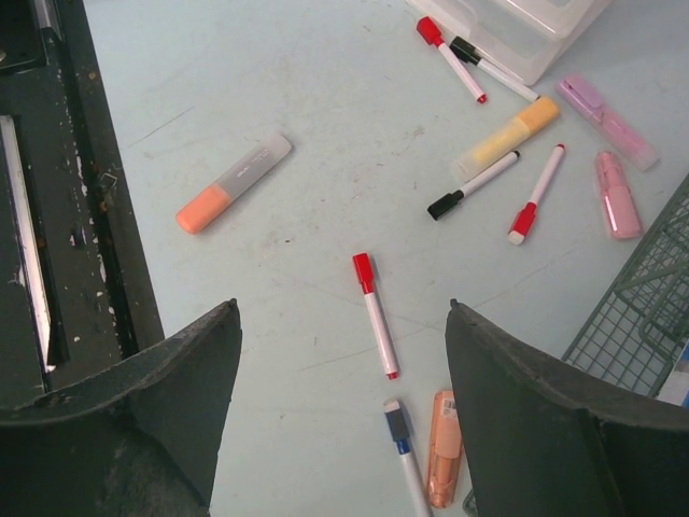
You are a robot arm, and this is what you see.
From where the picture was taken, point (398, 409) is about 36 centimetres away.
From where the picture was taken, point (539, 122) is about 43 centimetres away.
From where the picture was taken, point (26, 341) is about 36 centimetres away.
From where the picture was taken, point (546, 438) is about 8 centimetres away.
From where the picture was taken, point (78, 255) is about 39 centimetres away.
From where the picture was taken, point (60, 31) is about 45 centimetres away.
